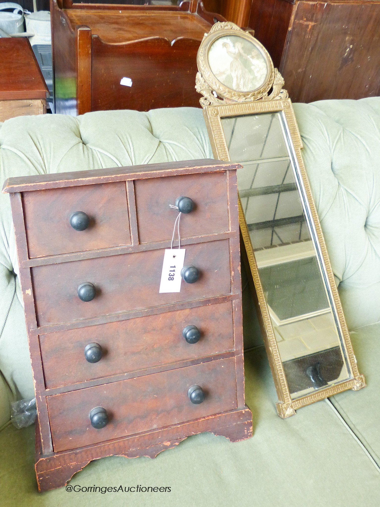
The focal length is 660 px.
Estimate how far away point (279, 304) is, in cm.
130.8
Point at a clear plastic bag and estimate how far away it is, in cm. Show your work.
Location: (23, 413)
Edge pixels: (15, 427), (33, 398)
Span in the image = sqrt((33 - 15)^2 + (427 - 398)^2) = 34 px
True span ≈ 6.3 cm
Distance = focal length * true span / span in the image = 660 * 6.3 / 34 = 122.3 cm
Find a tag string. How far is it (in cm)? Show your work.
Location: (178, 230)
Edge pixels: (171, 249), (177, 208)
Span in the image = sqrt((177 - 171)^2 + (249 - 208)^2) = 41 px
True span ≈ 7.0 cm
Distance = focal length * true span / span in the image = 660 * 7.0 / 41 = 112.7 cm
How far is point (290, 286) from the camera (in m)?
1.326
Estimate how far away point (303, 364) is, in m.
1.307
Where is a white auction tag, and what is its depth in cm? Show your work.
Location: (172, 270)
Edge pixels: (168, 291), (176, 248)
Span in the image = sqrt((176 - 168)^2 + (291 - 248)^2) = 44 px
True span ≈ 7.4 cm
Distance = focal length * true span / span in the image = 660 * 7.4 / 44 = 111.0 cm
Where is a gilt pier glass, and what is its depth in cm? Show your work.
Location: (277, 220)
Edge pixels: (226, 25), (320, 399)
Span in the image = sqrt((320 - 226)^2 + (399 - 25)^2) = 386 px
True span ≈ 76.7 cm
Distance = focal length * true span / span in the image = 660 * 76.7 / 386 = 131.1 cm
